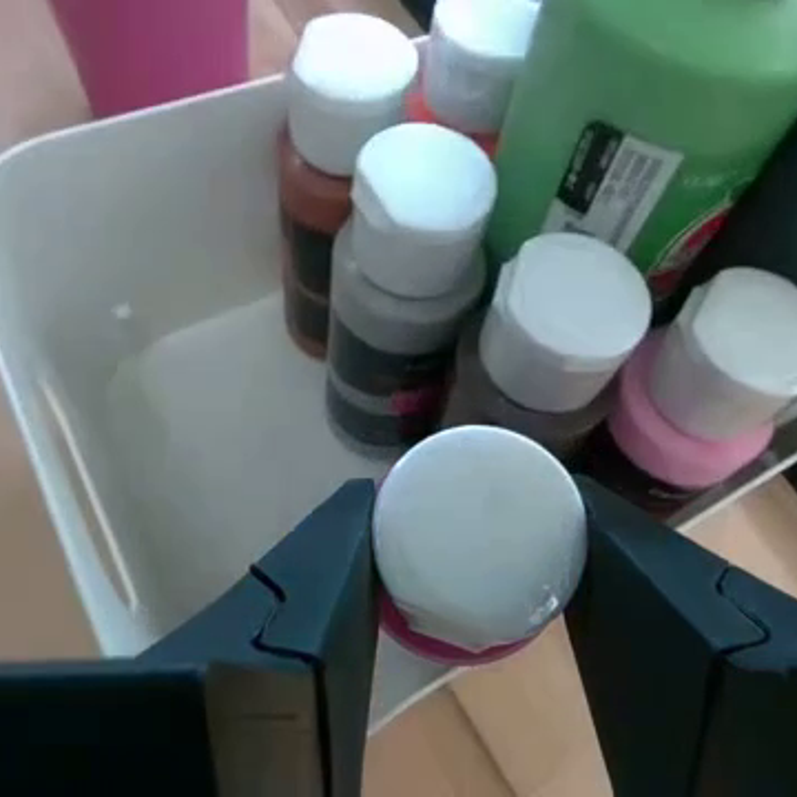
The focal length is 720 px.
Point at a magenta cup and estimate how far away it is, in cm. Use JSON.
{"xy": [156, 47], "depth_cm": 22.6}
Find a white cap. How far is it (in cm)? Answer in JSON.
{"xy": [567, 317], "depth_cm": 12.3}
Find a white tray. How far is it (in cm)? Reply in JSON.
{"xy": [116, 220], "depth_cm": 17.8}
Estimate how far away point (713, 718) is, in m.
0.07
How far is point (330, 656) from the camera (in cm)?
6.6
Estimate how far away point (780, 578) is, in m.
0.22
